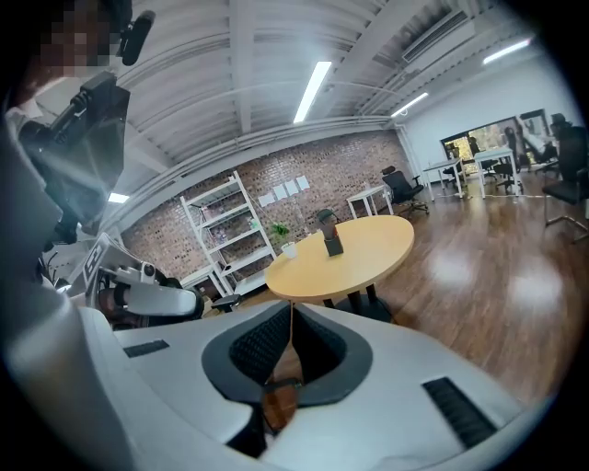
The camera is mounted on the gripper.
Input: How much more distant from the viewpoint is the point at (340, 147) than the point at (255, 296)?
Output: 0.86 m
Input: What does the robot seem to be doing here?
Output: Holding a brown object in its gripper
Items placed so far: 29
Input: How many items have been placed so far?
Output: 29 items
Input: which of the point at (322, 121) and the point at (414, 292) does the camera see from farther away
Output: the point at (322, 121)
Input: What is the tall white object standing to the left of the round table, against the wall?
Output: It is a white shelving unit with several open shelves.
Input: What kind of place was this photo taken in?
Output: It was taken in an open office or workshop space with a wooden floor.
